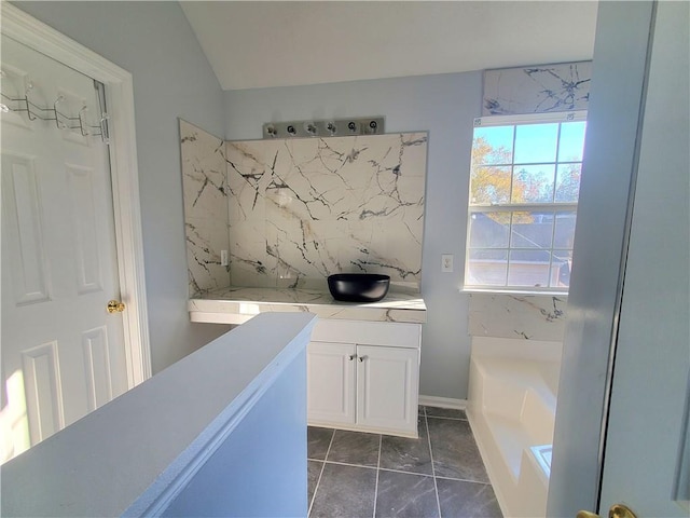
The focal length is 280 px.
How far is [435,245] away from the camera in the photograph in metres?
2.06

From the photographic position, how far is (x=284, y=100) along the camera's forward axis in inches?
83.6

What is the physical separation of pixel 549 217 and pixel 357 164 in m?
1.40

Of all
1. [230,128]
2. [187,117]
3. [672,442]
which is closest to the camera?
[672,442]

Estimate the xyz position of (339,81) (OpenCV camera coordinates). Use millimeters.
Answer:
(-43, -1282, 2027)

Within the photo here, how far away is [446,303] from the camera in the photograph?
2.09 meters

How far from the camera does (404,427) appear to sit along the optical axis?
178 centimetres

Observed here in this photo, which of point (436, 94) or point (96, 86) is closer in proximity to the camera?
point (96, 86)

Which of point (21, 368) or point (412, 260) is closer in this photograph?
point (21, 368)

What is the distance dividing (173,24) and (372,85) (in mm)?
1264

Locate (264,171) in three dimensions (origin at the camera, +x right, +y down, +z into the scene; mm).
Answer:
(-629, -688, 2197)

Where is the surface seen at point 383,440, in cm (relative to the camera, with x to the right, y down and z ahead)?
(24, 114, 177)

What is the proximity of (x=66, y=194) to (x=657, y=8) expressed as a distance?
1.76 m

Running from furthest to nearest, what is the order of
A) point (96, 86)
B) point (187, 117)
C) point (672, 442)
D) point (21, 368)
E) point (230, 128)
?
point (230, 128)
point (187, 117)
point (96, 86)
point (21, 368)
point (672, 442)

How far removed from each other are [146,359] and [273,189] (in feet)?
4.55

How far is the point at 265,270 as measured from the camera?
2285 millimetres

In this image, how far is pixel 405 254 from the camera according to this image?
6.88 ft

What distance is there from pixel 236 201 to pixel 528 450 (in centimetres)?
235

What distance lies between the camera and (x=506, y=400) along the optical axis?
5.83 ft

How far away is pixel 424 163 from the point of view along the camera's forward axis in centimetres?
201

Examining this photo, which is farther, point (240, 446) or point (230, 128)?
point (230, 128)

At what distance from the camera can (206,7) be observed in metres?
1.68

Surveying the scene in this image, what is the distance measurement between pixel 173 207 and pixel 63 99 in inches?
25.7
